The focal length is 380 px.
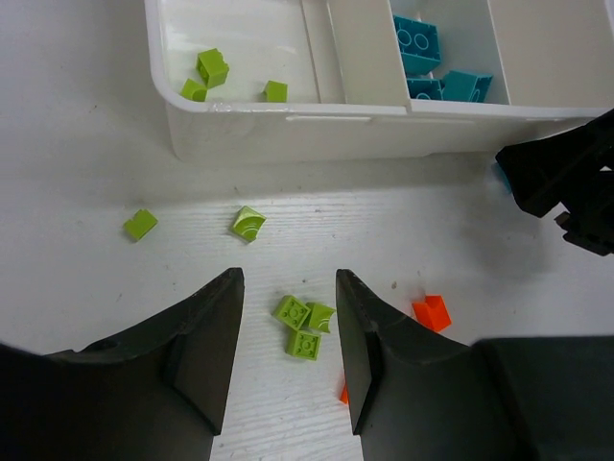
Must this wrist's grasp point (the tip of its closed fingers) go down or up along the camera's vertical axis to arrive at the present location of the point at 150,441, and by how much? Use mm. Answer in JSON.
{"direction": "down", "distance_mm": 21}

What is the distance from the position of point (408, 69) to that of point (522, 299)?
8.39 inches

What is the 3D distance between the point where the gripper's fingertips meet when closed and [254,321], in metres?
0.092

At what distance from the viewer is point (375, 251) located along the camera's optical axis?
0.887 feet

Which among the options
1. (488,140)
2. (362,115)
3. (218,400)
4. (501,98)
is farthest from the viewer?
(488,140)

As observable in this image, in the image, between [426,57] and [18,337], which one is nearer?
[18,337]

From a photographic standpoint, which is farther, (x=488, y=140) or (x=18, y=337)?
(x=488, y=140)

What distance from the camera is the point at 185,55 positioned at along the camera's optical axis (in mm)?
235

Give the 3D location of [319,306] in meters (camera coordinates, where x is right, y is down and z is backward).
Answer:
(0.007, 0.044, -0.235)

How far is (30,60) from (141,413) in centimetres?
22.9

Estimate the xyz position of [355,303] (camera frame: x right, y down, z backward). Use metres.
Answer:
(0.013, 0.019, -0.105)

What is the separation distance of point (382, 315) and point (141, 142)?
0.615 feet

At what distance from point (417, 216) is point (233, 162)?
147 millimetres

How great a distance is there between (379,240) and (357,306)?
176 mm

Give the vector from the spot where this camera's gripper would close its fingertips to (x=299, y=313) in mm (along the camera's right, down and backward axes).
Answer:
(0, 31, -81)

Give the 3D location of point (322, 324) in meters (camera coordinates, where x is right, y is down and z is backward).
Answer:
(0.008, 0.055, -0.236)

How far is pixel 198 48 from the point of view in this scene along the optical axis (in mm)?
239

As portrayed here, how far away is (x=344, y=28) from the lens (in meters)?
0.262

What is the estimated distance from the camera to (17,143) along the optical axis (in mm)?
196

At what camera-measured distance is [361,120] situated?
0.179 metres

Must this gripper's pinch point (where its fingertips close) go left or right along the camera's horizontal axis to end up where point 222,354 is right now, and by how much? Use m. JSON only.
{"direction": "left", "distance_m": 0.020}

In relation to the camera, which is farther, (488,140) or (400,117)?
(488,140)

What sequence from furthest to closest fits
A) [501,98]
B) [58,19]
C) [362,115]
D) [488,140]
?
[488,140] → [501,98] → [58,19] → [362,115]

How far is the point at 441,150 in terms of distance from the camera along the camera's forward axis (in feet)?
0.933

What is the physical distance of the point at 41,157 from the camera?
0.199 m

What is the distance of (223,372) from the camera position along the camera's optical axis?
0.373ft

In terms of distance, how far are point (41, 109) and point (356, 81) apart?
0.623ft
